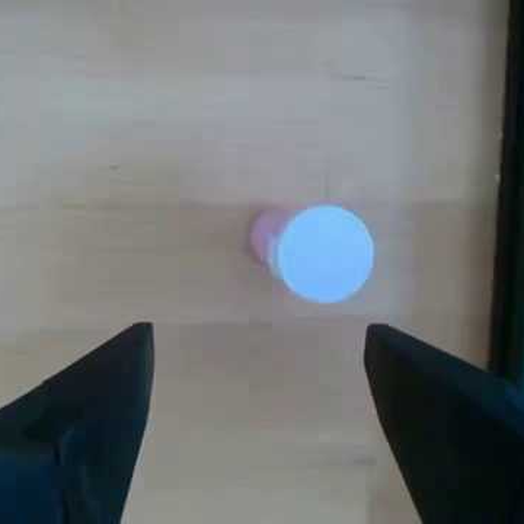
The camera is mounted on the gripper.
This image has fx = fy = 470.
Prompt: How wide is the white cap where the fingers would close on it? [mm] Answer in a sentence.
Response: To fit around the white cap, the fingers should spread 27 mm.

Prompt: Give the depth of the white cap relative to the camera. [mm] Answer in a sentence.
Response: Relative to the camera, the white cap sits at a depth of 129 mm.

